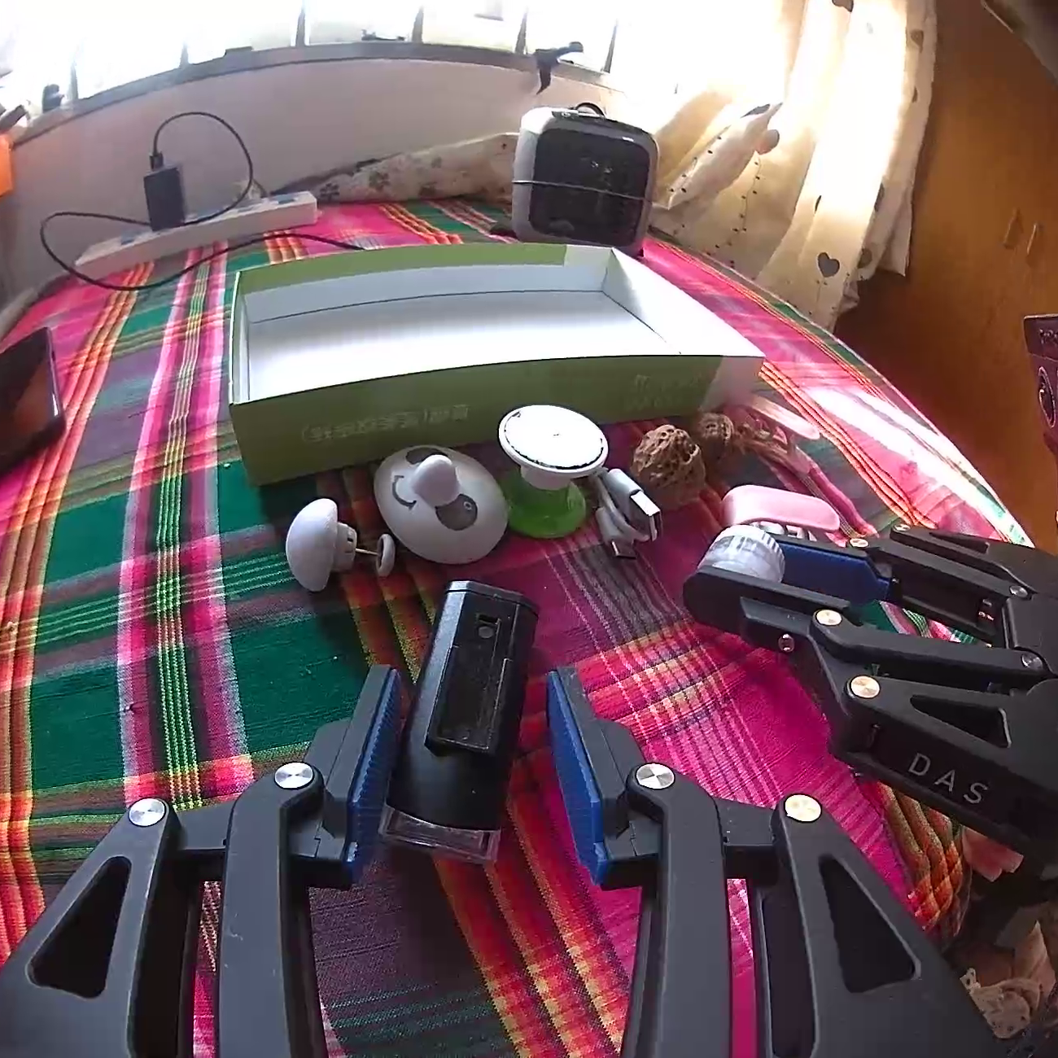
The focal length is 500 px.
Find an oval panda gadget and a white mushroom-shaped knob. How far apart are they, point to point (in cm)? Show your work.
Oval panda gadget: pixel (441, 505), depth ≈ 14.4 cm
White mushroom-shaped knob: pixel (315, 542), depth ≈ 13.0 cm
Gap across the image ≈ 3.5 cm
Depth gap = 14.4 − 13.0 = 1.4 cm
Total distance = √(gap across the image² + depth gap²) = √(3.5² + 1.4²) = 3.8 cm
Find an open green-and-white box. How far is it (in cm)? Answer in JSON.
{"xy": [474, 408], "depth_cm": 17.4}
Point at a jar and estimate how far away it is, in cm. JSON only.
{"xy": [742, 550], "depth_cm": 13.8}
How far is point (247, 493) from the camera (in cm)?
16.7
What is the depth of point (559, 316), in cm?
27.4
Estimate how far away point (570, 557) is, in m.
0.161
